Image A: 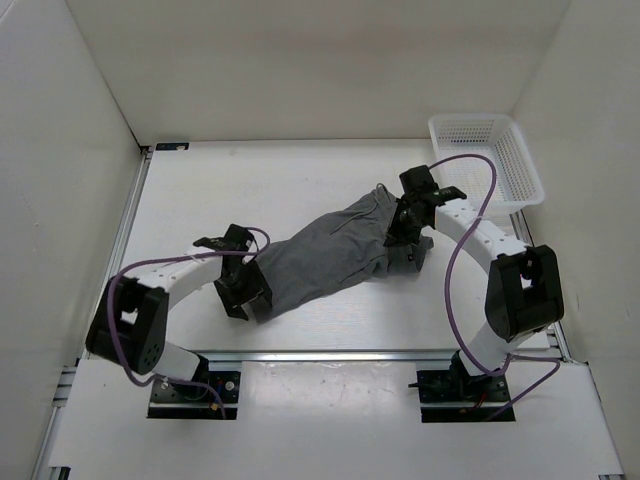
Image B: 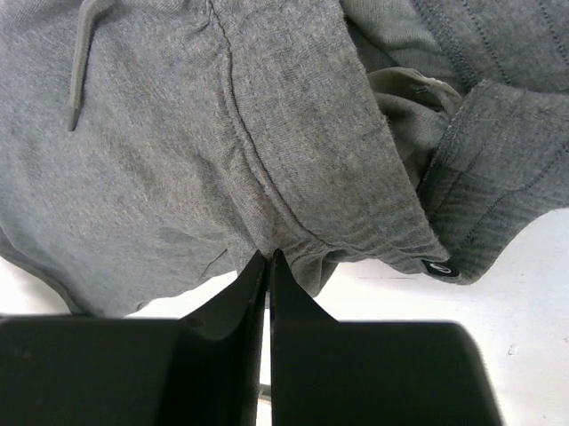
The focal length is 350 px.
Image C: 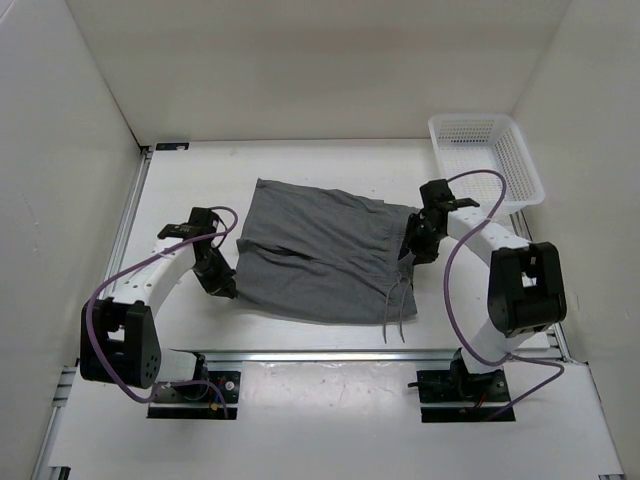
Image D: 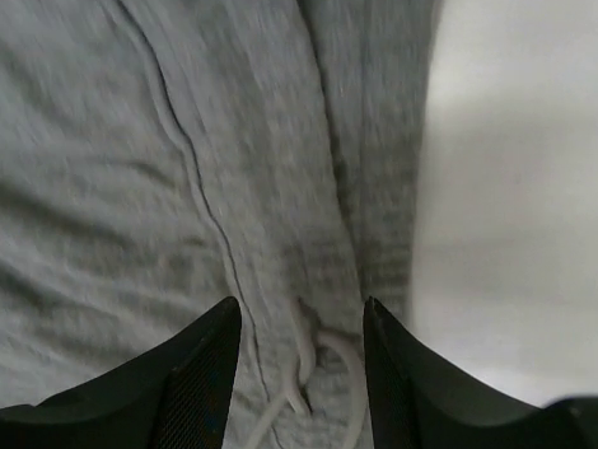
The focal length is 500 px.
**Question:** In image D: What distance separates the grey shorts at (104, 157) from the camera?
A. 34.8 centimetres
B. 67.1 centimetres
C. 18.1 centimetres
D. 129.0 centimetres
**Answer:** C. 18.1 centimetres

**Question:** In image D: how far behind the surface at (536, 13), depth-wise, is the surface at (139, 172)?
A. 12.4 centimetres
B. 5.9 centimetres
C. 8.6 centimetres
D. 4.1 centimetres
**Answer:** B. 5.9 centimetres

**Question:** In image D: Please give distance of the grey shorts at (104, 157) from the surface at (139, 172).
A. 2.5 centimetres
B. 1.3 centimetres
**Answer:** B. 1.3 centimetres

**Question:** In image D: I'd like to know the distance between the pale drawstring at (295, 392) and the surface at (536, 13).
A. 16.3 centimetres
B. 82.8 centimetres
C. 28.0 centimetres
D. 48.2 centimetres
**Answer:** A. 16.3 centimetres

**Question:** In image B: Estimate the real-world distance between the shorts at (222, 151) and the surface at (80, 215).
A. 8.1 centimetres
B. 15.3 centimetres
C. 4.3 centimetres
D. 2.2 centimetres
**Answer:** B. 15.3 centimetres

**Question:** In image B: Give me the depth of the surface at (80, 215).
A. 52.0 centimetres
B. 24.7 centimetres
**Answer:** B. 24.7 centimetres

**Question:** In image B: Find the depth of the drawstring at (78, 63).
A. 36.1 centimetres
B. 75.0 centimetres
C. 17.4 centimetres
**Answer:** C. 17.4 centimetres

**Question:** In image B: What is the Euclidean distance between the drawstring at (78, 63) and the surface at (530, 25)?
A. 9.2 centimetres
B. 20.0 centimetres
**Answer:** B. 20.0 centimetres

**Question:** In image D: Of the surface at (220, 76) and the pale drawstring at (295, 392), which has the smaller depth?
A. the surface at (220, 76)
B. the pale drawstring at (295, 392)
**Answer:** A. the surface at (220, 76)

